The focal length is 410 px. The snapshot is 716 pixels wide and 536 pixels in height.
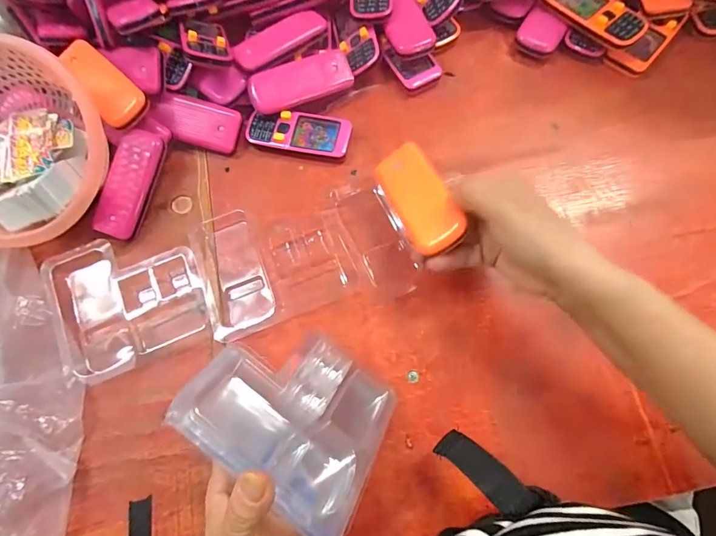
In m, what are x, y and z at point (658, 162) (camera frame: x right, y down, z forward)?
(0.299, -0.105, 0.405)

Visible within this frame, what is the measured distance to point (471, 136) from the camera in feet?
1.333

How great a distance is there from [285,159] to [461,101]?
0.624 ft

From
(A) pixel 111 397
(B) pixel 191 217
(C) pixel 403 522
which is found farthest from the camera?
(B) pixel 191 217

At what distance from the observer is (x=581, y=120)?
0.418 metres

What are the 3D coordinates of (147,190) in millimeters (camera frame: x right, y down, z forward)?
(-204, -75, 393)

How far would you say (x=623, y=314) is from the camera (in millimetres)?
254

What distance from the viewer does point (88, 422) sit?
34.1 cm

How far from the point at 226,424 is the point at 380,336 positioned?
143mm

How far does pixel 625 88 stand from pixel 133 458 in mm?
593

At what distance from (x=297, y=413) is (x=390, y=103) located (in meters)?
0.313

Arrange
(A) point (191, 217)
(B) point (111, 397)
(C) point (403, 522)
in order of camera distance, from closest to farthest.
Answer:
(C) point (403, 522) < (B) point (111, 397) < (A) point (191, 217)

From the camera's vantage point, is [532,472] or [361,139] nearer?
[532,472]

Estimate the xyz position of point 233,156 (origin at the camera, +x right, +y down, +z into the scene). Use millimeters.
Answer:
(-124, -112, 408)

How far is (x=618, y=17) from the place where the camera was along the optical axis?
40.4 centimetres

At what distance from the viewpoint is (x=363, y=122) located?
16.32 inches

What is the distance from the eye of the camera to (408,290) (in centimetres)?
36.4

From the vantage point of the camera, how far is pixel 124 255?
0.375 meters

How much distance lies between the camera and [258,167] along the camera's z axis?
40.8cm

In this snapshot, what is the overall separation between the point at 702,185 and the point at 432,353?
0.310 meters

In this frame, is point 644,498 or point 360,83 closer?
point 644,498

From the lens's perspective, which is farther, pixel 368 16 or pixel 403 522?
pixel 368 16

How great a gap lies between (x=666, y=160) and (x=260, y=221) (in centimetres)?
40.6
